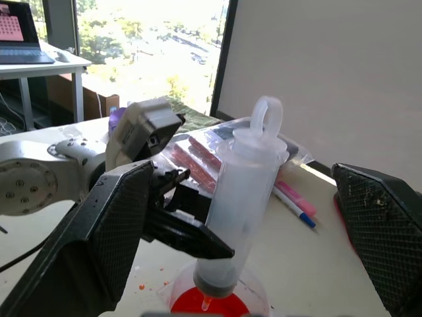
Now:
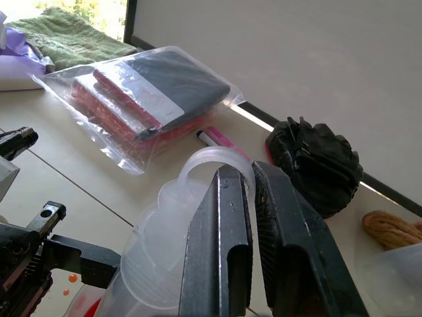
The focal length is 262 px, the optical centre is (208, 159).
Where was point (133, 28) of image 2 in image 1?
[218, 105]
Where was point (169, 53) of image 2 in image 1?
[245, 122]
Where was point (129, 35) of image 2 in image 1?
[214, 110]
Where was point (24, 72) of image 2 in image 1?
hidden
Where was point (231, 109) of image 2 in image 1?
[300, 167]
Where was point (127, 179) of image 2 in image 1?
hidden
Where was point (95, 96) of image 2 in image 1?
[189, 155]
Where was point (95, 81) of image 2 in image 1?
[190, 144]
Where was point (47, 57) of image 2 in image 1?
hidden
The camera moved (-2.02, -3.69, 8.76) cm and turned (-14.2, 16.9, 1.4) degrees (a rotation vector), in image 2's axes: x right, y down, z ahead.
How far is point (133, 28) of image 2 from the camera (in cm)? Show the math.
In image 1: (218, 105)
Lens distortion: small
Without the rotation = (218, 105) rotated by (14.2, -16.9, -1.4) degrees = (134, 29)
Disparity in x = 134 - 133 = 1 px, too small to triangulate
Depth ≈ 87.2 cm
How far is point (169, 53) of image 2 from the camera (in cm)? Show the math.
In image 1: (245, 122)
Lens distortion: small
Without the rotation = (245, 122) rotated by (14.2, -16.9, -1.4) degrees = (165, 51)
Disparity in x = 165 - 169 = -4 px, too small to triangulate
Depth ≈ 53.5 cm
